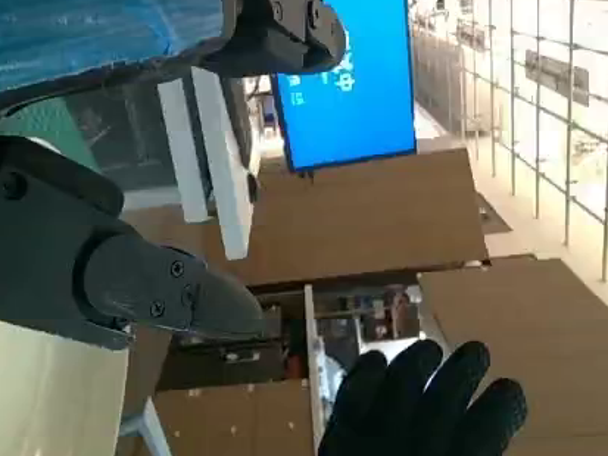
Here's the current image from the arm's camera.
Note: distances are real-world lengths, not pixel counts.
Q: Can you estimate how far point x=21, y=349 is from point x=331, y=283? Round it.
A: Just about 3.8 m.
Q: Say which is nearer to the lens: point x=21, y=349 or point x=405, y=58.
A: Point x=21, y=349.
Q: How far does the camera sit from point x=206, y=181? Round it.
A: I'd say 1.5 m.
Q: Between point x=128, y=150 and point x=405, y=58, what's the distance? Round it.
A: roughly 0.9 m
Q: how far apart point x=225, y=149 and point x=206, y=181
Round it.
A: approx 0.1 m
